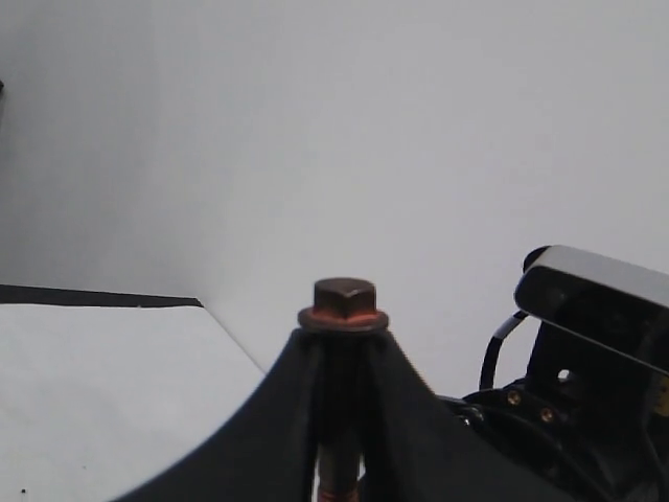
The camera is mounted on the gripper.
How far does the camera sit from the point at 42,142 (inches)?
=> About 40.7 inches
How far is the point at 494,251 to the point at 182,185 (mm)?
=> About 542 millimetres
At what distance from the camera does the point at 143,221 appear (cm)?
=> About 94.2 centimetres
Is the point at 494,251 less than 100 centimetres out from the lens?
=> Yes
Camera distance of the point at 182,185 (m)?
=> About 0.916 metres
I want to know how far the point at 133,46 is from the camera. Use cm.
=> About 96.0 centimetres
